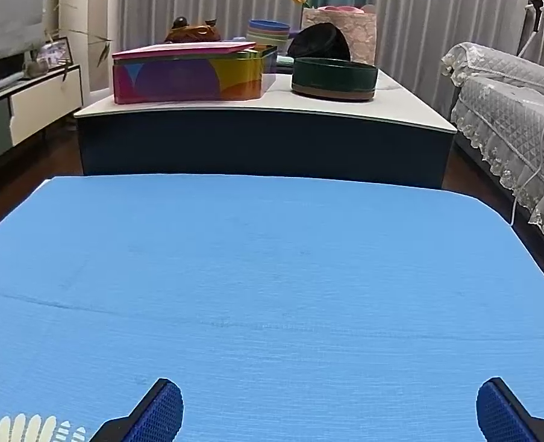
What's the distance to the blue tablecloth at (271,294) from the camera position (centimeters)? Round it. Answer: 32 centimeters
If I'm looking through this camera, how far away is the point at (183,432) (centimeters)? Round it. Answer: 21 centimeters
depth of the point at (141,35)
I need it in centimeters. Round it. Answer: 214 centimeters
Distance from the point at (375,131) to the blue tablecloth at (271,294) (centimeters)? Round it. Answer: 30 centimeters
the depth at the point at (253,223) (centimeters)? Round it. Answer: 43 centimeters
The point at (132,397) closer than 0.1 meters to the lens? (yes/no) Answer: no
